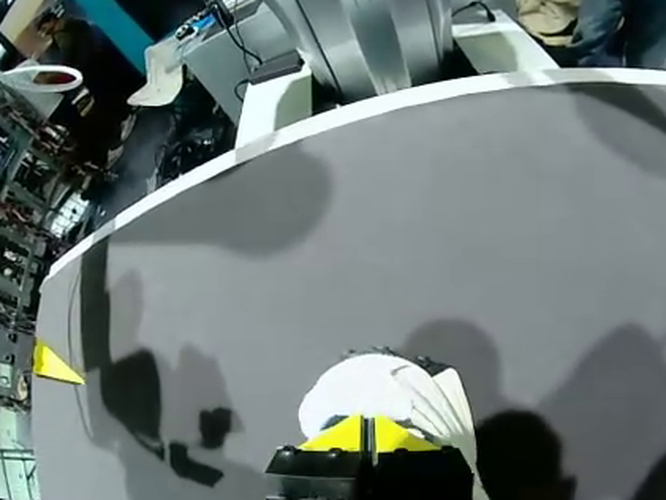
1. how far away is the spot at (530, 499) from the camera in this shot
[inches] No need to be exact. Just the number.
6
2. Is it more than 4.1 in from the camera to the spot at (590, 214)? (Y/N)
Y
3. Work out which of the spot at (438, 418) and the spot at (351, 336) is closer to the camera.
spot at (438, 418)
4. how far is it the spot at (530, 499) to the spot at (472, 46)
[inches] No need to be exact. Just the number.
36
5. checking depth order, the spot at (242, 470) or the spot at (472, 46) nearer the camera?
spot at (242, 470)
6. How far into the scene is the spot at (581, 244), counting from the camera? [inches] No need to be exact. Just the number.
9
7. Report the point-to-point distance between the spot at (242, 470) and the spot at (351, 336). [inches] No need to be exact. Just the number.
6
